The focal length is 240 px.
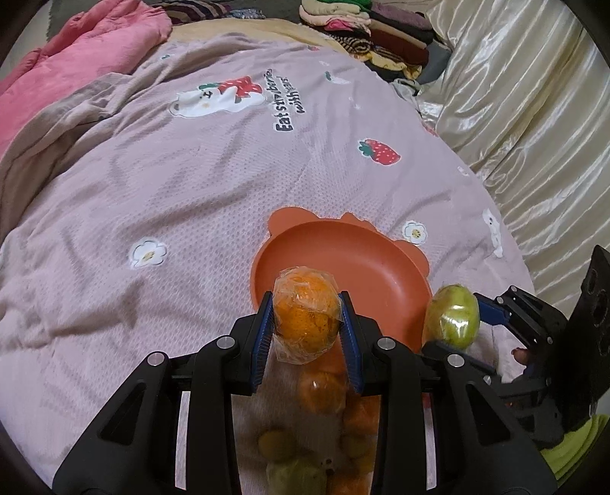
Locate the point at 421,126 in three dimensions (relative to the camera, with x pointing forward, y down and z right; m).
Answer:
(0.435, -0.264, 0.263)

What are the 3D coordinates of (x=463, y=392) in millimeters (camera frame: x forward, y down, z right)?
(46, 44, 46)

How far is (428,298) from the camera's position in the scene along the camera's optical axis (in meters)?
0.19

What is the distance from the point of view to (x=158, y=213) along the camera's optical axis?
0.16 metres

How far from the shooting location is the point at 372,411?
0.13 metres

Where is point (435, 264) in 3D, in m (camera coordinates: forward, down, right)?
(0.231, 0.023, 0.145)

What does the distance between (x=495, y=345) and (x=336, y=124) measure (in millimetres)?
393

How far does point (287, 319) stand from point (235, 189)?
147 mm

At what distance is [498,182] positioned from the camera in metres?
1.06

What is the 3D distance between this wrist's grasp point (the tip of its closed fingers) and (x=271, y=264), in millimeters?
59

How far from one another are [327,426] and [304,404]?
0.04 metres

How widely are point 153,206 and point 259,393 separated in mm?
168

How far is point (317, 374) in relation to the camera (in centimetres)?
13.7

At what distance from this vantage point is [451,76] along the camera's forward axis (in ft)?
3.32

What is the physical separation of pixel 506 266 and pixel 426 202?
0.22 m

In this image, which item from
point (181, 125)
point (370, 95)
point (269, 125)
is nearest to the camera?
point (181, 125)

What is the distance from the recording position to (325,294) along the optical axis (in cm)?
9.9

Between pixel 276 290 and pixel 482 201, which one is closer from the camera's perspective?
pixel 276 290

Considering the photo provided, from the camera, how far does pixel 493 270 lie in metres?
0.28

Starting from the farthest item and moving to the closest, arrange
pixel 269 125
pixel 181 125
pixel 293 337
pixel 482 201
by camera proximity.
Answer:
pixel 482 201, pixel 269 125, pixel 181 125, pixel 293 337

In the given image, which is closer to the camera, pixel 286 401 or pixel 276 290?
pixel 276 290

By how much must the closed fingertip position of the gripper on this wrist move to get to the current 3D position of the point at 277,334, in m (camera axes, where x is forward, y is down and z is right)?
(-0.027, 0.008, -0.012)

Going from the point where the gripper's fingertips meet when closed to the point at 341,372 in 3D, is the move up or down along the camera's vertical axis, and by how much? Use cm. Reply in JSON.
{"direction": "down", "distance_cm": 5.3}

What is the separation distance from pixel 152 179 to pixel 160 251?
7.7 centimetres

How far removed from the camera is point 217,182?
20.3cm

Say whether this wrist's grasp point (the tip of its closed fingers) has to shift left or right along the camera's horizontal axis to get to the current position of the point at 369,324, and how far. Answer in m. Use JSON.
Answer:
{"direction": "right", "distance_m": 0.027}

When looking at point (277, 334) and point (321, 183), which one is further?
point (321, 183)
